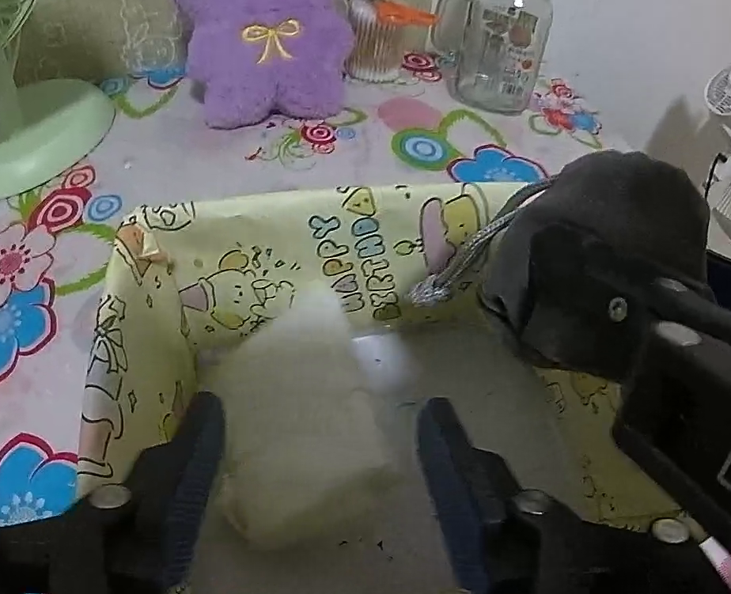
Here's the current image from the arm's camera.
The camera sees the purple plush toy located at <264, 4> at a depth of 31.0 centimeters.
As the crow flies, the purple plush toy located at <264, 4> to the dark grey cloth located at <633, 200> is 31.3 centimeters.
The straight-line distance between the point at <154, 301> and the yellow cartoon-print box located at <280, 209> is 5.8 centimeters.
